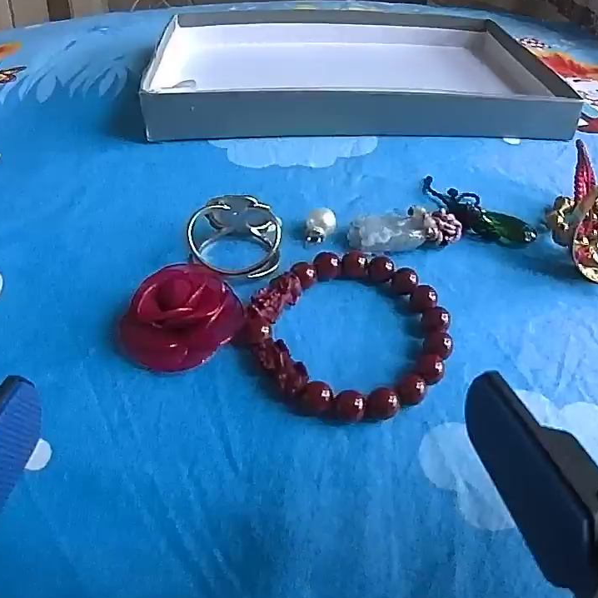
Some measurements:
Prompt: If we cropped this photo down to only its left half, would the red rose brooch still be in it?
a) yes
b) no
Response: a

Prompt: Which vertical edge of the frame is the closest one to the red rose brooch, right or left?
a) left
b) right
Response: a

